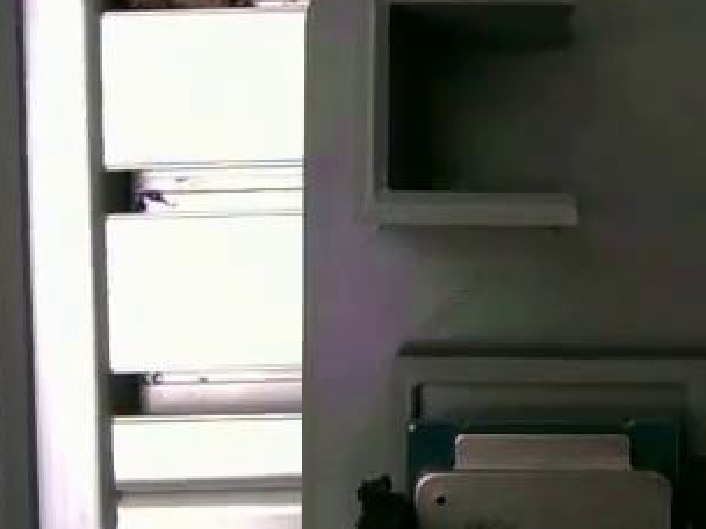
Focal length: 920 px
The distance from the camera to the spot at pixel (8, 358) is 19.4 centimeters.
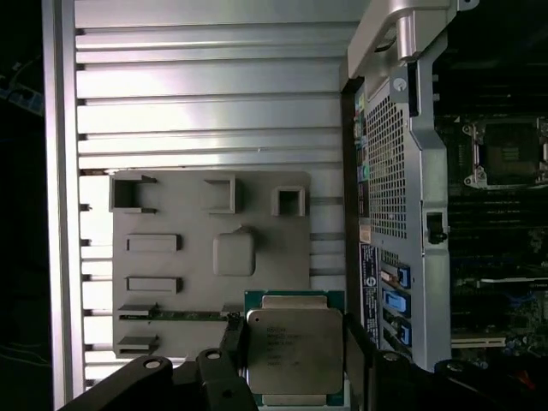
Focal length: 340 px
The distance from the camera to the cpu at (295, 351) is 14.8 centimeters.
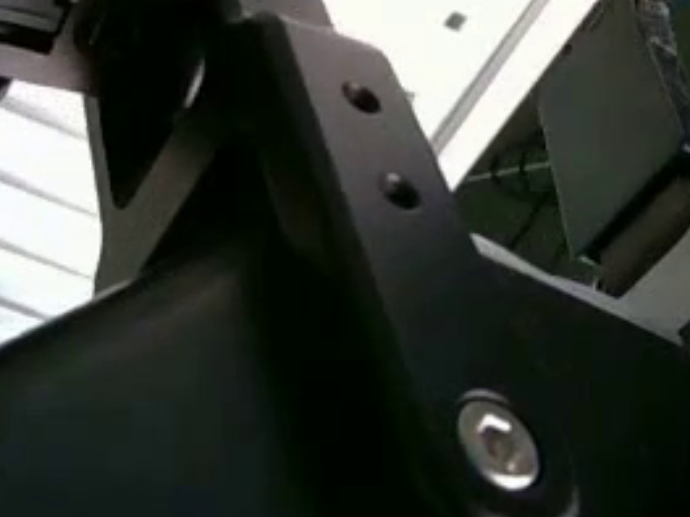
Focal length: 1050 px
The distance from the camera to the spot at pixel (680, 145) is 12.8 centimeters.
